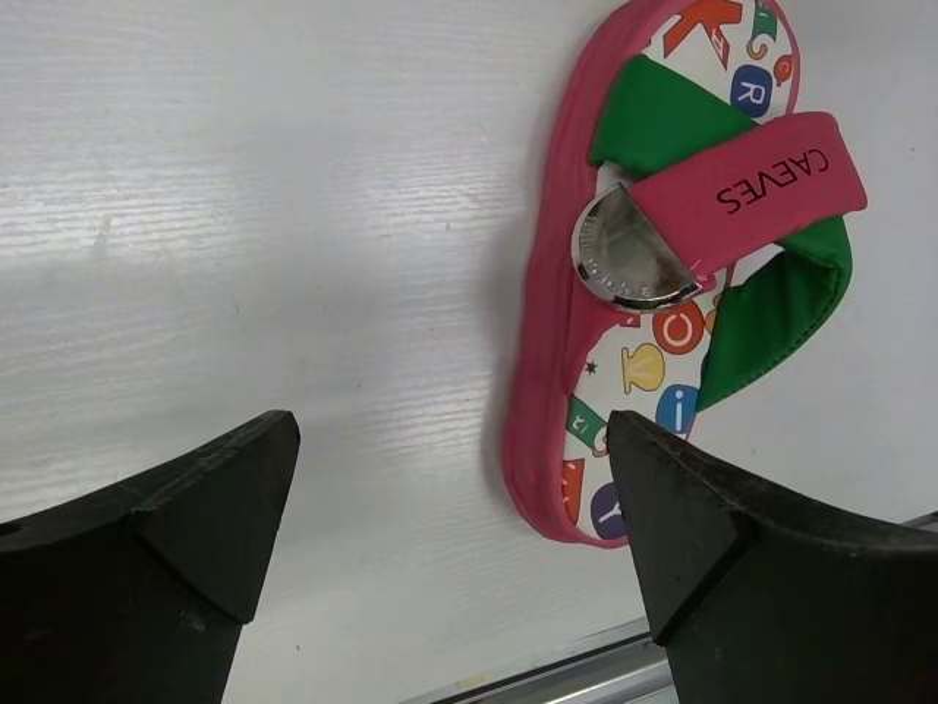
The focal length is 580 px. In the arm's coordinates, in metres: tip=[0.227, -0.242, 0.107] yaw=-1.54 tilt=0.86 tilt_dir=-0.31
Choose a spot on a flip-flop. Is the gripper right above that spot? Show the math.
Flip-flop: at (679, 106)
Spot straight below the gripper: (376, 379)
Gap right in the image ~ 0.106 m
Gap up in the image ~ 0.105 m
Image right, in the arm's axes = (cos(yaw), sin(yaw)) = (cos(-1.54), sin(-1.54)) = (0.031, -1.000)
Image up, in the arm's axes = (-sin(yaw), cos(yaw)) = (1.000, 0.031)
Move = gap right * image right + gap up * image up = 0.106 * (0.031, -1.000) + 0.105 * (1.000, 0.031) = (0.108, -0.103) m
Target = tip + move = (0.227, -0.242) + (0.108, -0.103) = (0.335, -0.345) m
Length of the move = sqrt(0.108**2 + (-0.103)**2) = 0.149 m
Lined up (within 0.02 m)? 0.149 >= 0.02, so no
